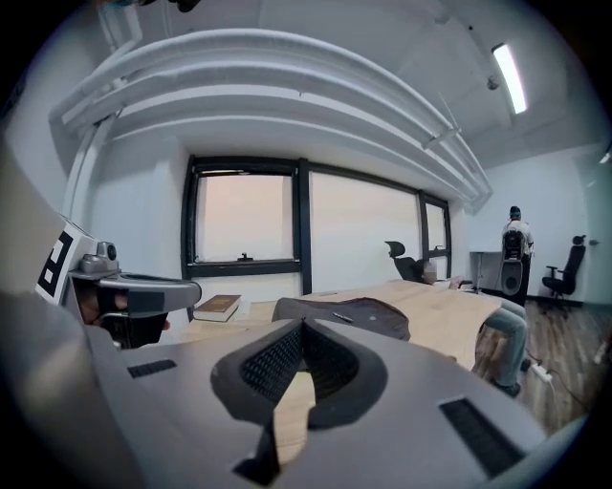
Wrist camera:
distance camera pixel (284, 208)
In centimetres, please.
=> 112.6
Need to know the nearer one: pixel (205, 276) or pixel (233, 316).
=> pixel (233, 316)
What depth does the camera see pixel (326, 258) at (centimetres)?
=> 119.8
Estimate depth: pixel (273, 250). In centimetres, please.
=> 110.8
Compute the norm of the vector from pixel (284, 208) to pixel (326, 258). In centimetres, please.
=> 53.4
